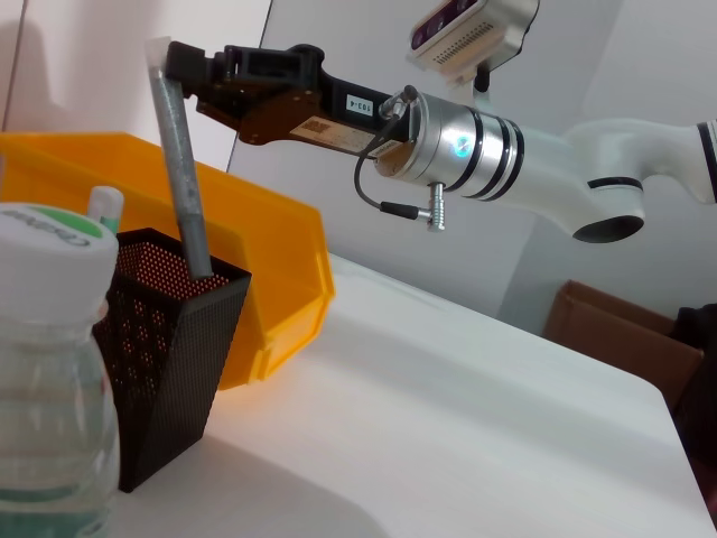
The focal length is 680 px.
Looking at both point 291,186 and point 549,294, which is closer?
point 291,186

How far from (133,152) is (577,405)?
46.0 centimetres

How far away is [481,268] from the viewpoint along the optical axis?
866 millimetres

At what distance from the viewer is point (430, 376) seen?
60.6cm

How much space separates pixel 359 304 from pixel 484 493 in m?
0.31

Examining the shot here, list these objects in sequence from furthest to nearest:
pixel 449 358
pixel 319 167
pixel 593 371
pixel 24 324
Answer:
pixel 319 167 > pixel 593 371 > pixel 449 358 > pixel 24 324

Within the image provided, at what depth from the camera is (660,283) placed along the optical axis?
2.75 metres

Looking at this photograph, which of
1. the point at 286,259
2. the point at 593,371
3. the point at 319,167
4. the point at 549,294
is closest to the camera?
the point at 286,259

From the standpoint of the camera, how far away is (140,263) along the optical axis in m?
0.39

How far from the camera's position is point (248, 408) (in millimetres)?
457

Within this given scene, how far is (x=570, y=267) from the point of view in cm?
280.8

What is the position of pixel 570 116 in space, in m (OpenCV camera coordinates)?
(0.257, -0.183, 0.803)

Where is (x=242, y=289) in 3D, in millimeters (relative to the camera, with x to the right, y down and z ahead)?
(-59, 9, 369)

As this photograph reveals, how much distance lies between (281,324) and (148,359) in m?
0.13

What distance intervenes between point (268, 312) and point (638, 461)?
13.23 inches

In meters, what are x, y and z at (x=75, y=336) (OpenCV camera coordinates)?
(-0.063, 0.015, 0.157)

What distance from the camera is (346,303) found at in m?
0.71

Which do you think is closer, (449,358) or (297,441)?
(297,441)

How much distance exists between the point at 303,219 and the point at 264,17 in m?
0.43

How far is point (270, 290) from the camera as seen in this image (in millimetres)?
529

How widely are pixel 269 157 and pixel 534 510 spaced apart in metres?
0.59

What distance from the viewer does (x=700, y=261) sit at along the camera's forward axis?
268.5 centimetres

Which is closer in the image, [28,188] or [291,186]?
[28,188]
